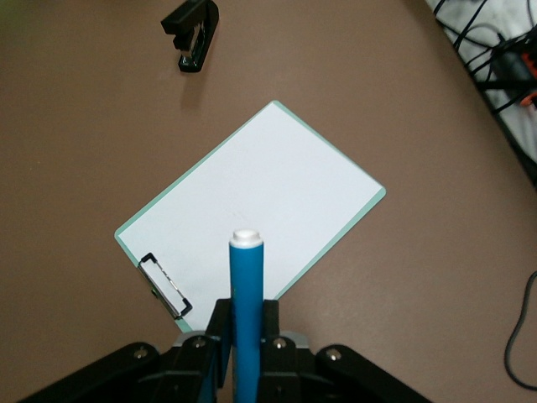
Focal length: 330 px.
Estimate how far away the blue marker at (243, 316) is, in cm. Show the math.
Physical size ~ 1.3 cm
Endpoints: (232, 316), (262, 316)
Apparent size = 262 - 232 = 30 px
Distance from the camera = focal length * physical size / apparent size = 330 * 1.3 / 30 = 14.3 cm
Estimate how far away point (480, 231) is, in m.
0.39
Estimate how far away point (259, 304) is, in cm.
14.6
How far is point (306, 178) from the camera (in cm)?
44.6
